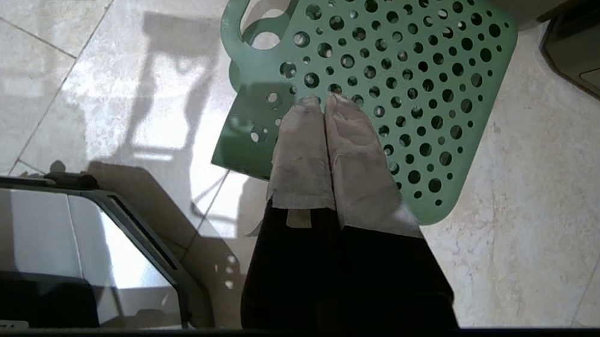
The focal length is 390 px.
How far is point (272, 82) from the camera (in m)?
0.452
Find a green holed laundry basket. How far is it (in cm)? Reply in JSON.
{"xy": [397, 40], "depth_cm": 48.2}
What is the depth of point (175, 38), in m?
0.718
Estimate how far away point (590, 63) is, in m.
0.658
